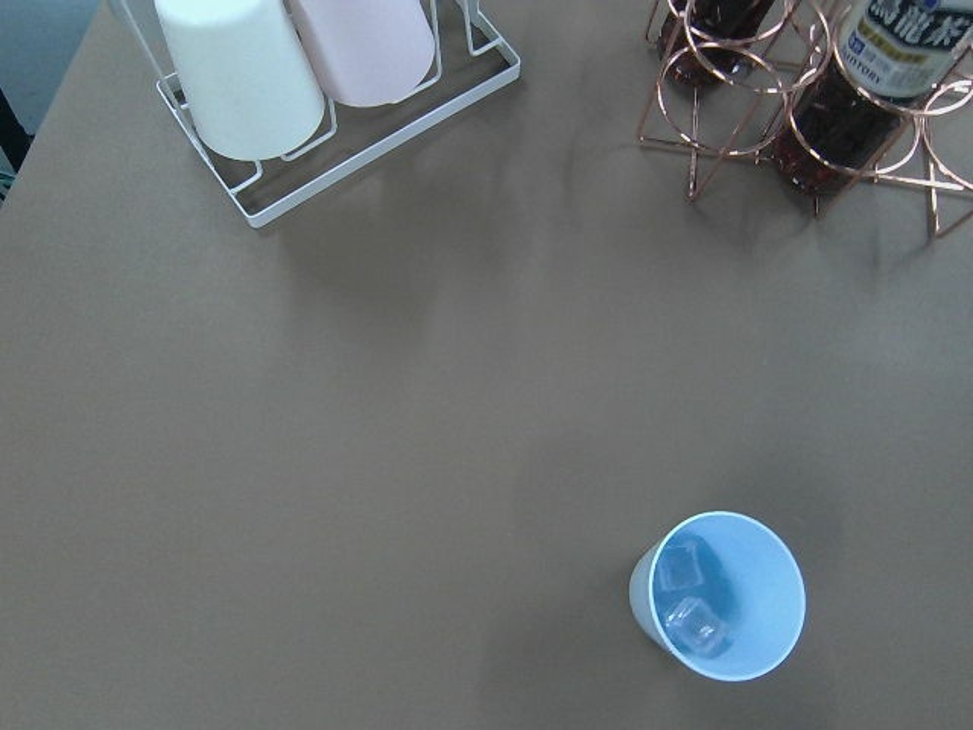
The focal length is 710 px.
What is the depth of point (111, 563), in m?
0.409
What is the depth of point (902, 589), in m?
0.422
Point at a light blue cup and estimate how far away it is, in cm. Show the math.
Location: (762, 584)
Edge pixels: (664, 537), (785, 657)
Apparent size = √((785 - 664)² + (657 - 537)²) = 170 px
Actual size ≈ 8.4 cm
Distance = focal length × actual size / apparent size = 710 × 8.4 / 170 = 35.1 cm
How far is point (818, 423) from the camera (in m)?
0.451
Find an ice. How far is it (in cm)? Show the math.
Location: (694, 627)
Edge pixels: (679, 647), (713, 613)
Apparent size = √((713 - 679)² + (647 - 613)²) = 48 px
Actual size ≈ 2.7 cm
Distance = focal length × actual size / apparent size = 710 × 2.7 / 48 = 39.9 cm
